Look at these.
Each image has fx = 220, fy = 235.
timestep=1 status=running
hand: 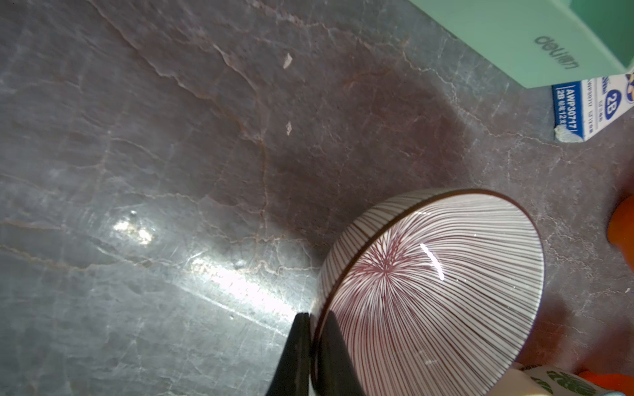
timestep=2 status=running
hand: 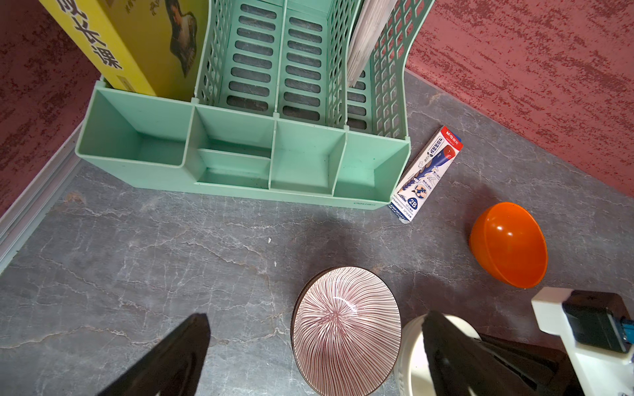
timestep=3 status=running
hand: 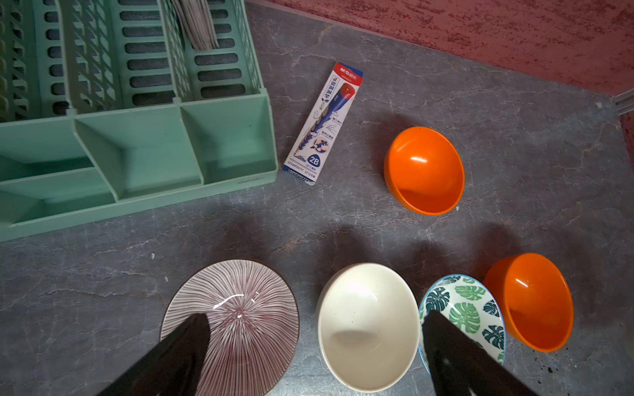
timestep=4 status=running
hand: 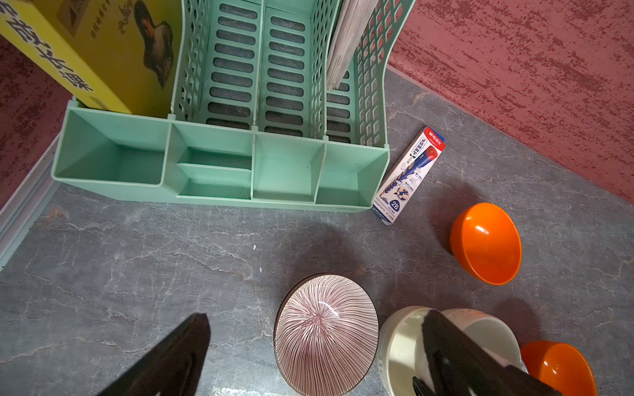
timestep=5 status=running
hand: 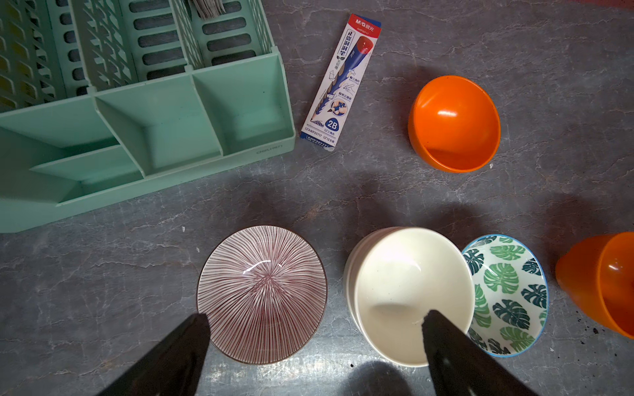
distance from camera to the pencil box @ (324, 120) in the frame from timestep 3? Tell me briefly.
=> Roughly 0.316 m from the viewpoint.
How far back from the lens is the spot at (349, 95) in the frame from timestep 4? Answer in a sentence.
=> It's 0.379 m away.
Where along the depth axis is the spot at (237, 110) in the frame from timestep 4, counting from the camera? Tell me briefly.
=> Looks like 0.328 m.
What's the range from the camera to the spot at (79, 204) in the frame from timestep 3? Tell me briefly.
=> Estimated at 0.237 m.
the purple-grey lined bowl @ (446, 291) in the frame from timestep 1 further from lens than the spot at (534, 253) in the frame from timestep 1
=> Yes.
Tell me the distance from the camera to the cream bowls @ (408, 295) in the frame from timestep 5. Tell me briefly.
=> About 0.247 m from the camera.
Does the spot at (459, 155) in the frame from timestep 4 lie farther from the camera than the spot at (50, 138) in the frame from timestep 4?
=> Yes.
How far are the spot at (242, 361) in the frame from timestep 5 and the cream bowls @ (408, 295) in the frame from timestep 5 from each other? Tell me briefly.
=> Close to 0.177 m.
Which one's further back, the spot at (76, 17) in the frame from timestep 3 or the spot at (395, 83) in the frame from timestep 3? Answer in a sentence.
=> The spot at (395, 83) in the frame from timestep 3 is the farther one.
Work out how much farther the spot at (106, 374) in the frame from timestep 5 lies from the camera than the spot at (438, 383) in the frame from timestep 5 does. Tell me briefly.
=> Approximately 0.152 m.
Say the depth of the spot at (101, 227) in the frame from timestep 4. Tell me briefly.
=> Depth: 0.261 m.
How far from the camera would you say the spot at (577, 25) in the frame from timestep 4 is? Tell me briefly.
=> Depth: 0.303 m.
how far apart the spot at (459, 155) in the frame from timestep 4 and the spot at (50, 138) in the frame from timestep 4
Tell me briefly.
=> Close to 0.643 m.
